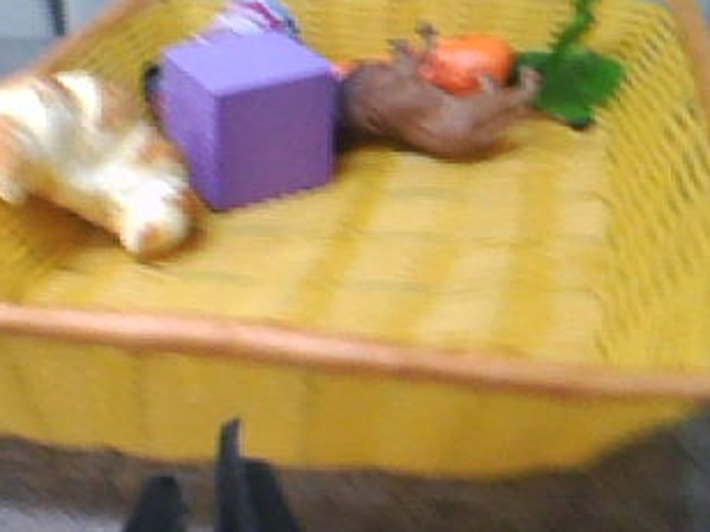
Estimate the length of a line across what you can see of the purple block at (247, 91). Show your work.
Actual size: about 7.7 cm
Opposite edges: (233, 35), (273, 196)
Apparent size = sqrt((273 - 233)^2 + (196 - 35)^2) = 166 px
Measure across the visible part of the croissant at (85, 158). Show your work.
Actual size: about 5.6 cm
Opposite edges: (65, 206), (117, 85)
Apparent size = sqrt((117 - 65)^2 + (206 - 85)^2) = 132 px
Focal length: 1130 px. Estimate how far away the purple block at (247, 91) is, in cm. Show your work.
Distance from the camera = focal length * actual size / apparent size = 1130 * 7.7 / 166 = 52.4 cm
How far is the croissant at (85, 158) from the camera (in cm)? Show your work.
Distance from the camera = focal length * actual size / apparent size = 1130 * 5.6 / 132 = 47.9 cm
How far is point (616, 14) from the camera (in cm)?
56.5
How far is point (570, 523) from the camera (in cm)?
32.3
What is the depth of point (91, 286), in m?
0.450
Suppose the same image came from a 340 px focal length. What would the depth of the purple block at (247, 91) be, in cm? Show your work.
Distance from the camera = focal length * actual size / apparent size = 340 * 7.7 / 166 = 15.8 cm
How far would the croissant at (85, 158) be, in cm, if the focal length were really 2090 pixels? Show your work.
Distance from the camera = focal length * actual size / apparent size = 2090 * 5.6 / 132 = 88.7 cm
